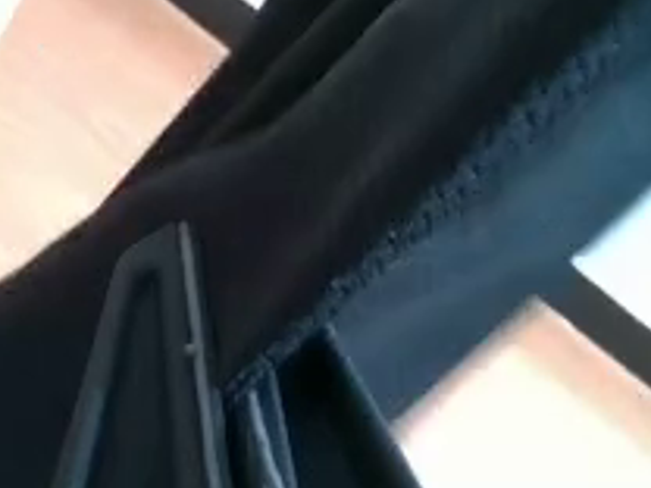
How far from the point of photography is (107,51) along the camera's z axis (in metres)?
1.495

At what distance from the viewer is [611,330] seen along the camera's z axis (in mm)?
1739

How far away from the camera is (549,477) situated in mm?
1559

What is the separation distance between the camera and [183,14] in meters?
1.618

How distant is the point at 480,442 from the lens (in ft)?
4.978
